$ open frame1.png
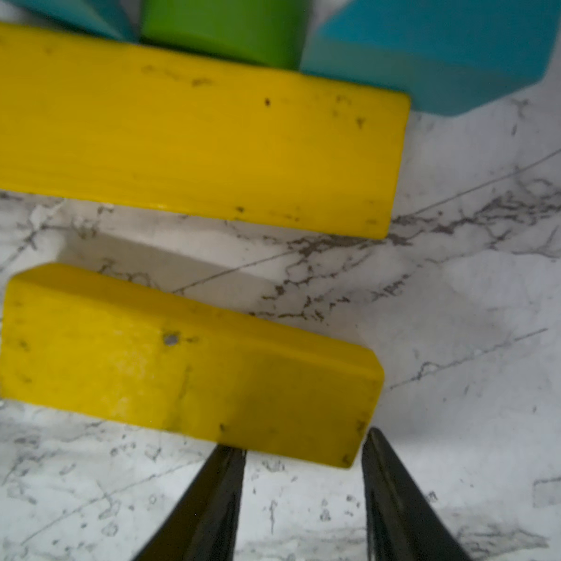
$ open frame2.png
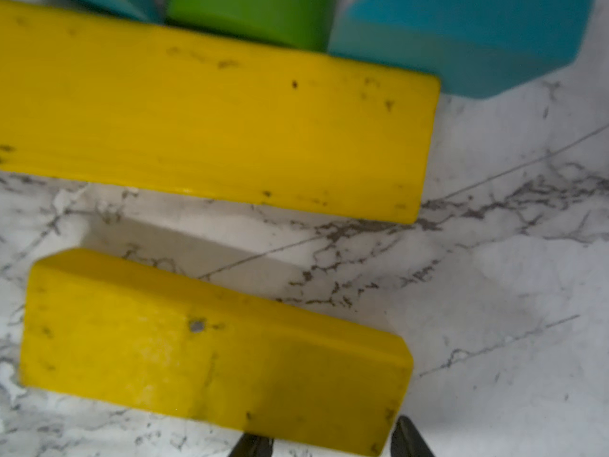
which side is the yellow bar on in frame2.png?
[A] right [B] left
[B] left
